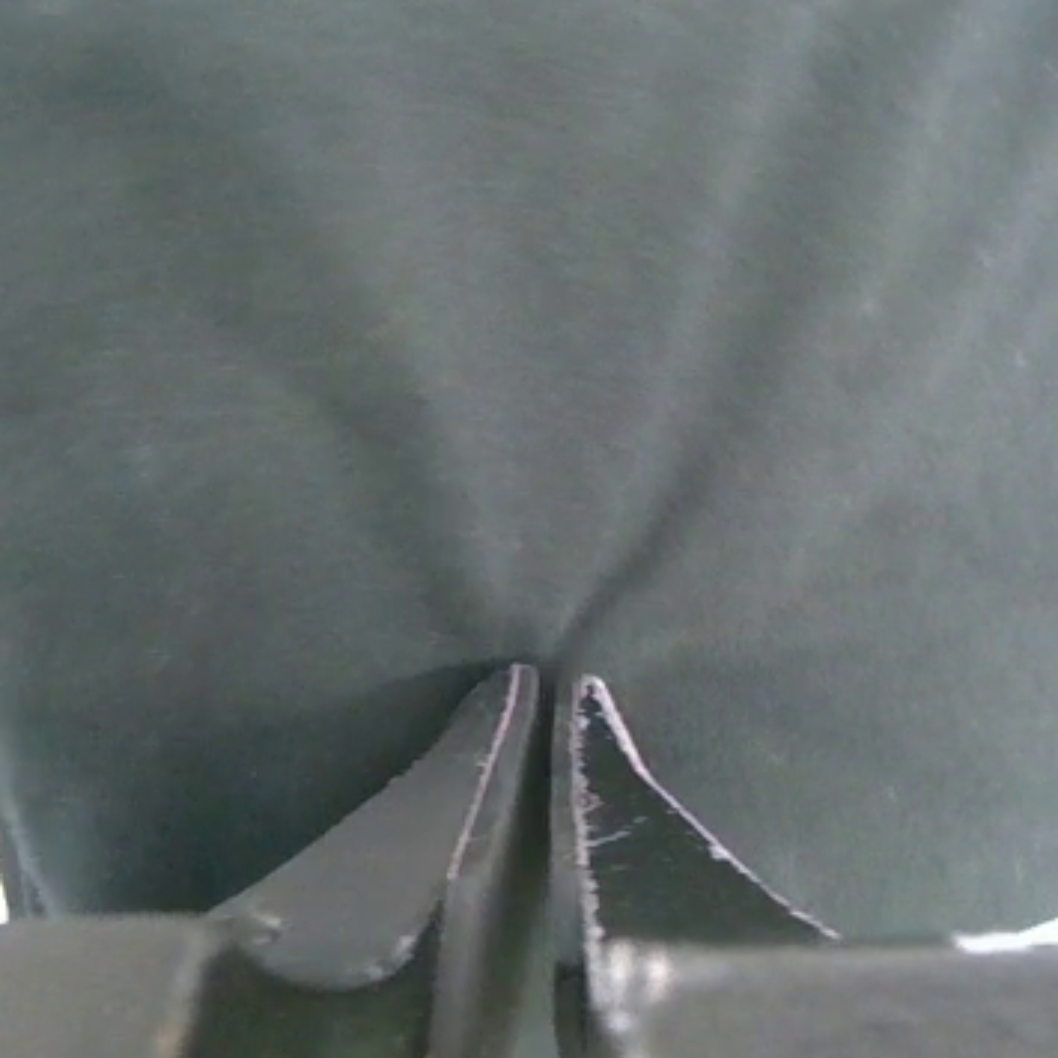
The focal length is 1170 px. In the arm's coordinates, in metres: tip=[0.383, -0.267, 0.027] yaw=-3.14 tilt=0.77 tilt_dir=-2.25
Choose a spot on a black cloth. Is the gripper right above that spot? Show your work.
Black cloth: at (779, 254)
Going straight down, the gripper lands at: (529, 681)
Offset right in the picture ≈ 0.040 m
Offset up in the picture ≈ 0.053 m
Picture right, in the arm's axes = (cos(yaw), sin(yaw)) = (cos(-3.14), sin(-3.14)) = (-1.000, -0.002)
Picture up, in the arm's axes = (-sin(yaw), cos(yaw)) = (0.002, -1.000)
Move = offset right × picture right + offset up × picture up = 0.040 × (-1.000, -0.002) + 0.053 × (0.002, -1.000) = (-0.040, -0.053) m
Target = tip + move = (0.383, -0.267) + (-0.040, -0.053) = (0.343, -0.320) m
Distance to move = √((-0.040)² + (-0.053)²) = 0.066 m
Lined up (within 0.02 m)? 0.066 ≥ 0.02, so no
